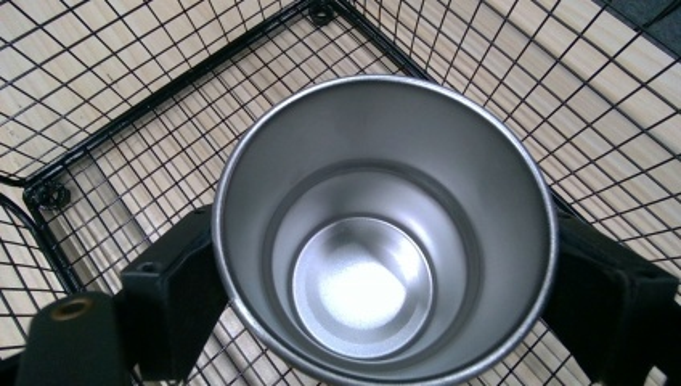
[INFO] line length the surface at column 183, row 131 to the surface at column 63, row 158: 0.063 metres.
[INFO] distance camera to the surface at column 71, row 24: 0.215 metres.
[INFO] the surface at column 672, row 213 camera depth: 0.176 metres.
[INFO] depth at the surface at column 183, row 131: 0.191 metres.
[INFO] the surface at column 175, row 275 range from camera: 0.062 metres.
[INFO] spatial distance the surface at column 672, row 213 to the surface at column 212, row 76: 0.255 metres.
